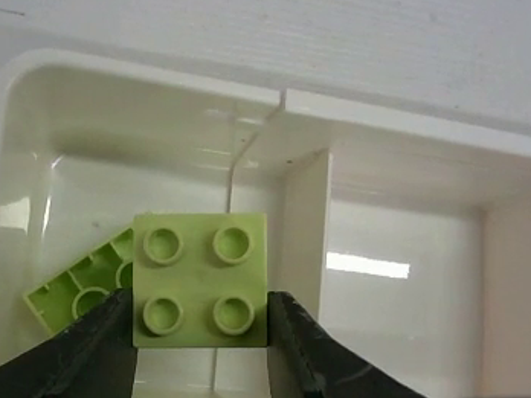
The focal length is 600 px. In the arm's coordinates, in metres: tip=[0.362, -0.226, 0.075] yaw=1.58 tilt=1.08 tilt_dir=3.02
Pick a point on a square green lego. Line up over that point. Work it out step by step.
Square green lego: at (202, 279)
Spot straight below the gripper: (210, 303)
Gap right in the picture ≈ -0.004 m
Gap up in the picture ≈ 0.005 m
Picture right, in the arm's axes = (cos(yaw), sin(yaw)) = (cos(1.58), sin(1.58)) = (-0.009, 1.000)
Picture up, in the arm's axes = (-sin(yaw), cos(yaw)) = (-1.000, -0.009)
Move = gap right × picture right + gap up × picture up = -0.004 × (-0.009, 1.000) + 0.005 × (-1.000, -0.009) = (-0.005, -0.004) m
Target = tip + move = (0.362, -0.226) + (-0.005, -0.004) = (0.357, -0.230) m
Length of the move = √((-0.005)² + (-0.004)²) = 0.006 m
Lined up already (within 0.02 m)? 0.006 < 0.02, so yes
